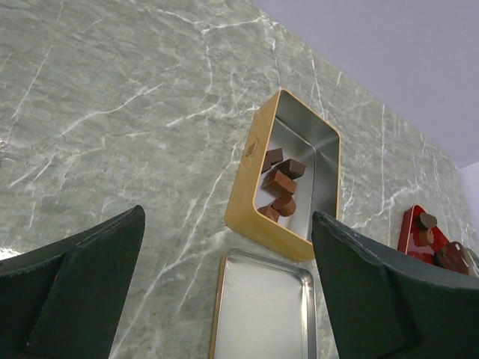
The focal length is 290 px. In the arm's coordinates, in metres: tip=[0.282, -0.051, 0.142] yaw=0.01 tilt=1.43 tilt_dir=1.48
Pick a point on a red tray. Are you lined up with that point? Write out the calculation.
Red tray: at (409, 229)
Where the gripper would land if lowered straight down: (142, 266)
Gap right in the picture ≈ 0.421 m
Gap up in the picture ≈ 0.115 m
Picture right, in the arm's axes = (cos(yaw), sin(yaw)) = (cos(0.01), sin(0.01)) = (1.000, 0.010)
Picture up, in the arm's axes = (-sin(yaw), cos(yaw)) = (-0.010, 1.000)
Move = gap right × picture right + gap up × picture up = 0.421 × (1.000, 0.010) + 0.115 × (-0.010, 1.000) = (0.420, 0.119) m
New position = tip + move = (0.282, -0.051) + (0.420, 0.119) = (0.702, 0.068) m
Distance to move = √(0.420² + 0.119²) = 0.437 m
Lined up (within 0.02 m)? 0.437 ≥ 0.02, so no
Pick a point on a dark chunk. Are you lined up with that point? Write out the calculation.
Dark chunk: at (293, 168)
Where the gripper would land if lowered straight down: (142, 266)
Gap right in the picture ≈ 0.154 m
Gap up in the picture ≈ 0.135 m
Picture right, in the arm's axes = (cos(yaw), sin(yaw)) = (cos(0.01), sin(0.01)) = (1.000, 0.010)
Picture up, in the arm's axes = (-sin(yaw), cos(yaw)) = (-0.010, 1.000)
Move = gap right × picture right + gap up × picture up = 0.154 × (1.000, 0.010) + 0.135 × (-0.010, 1.000) = (0.153, 0.137) m
New position = tip + move = (0.282, -0.051) + (0.153, 0.137) = (0.435, 0.086) m
Distance to move = √(0.153² + 0.137²) = 0.205 m
Lined up (within 0.02 m)? 0.205 ≥ 0.02, so no
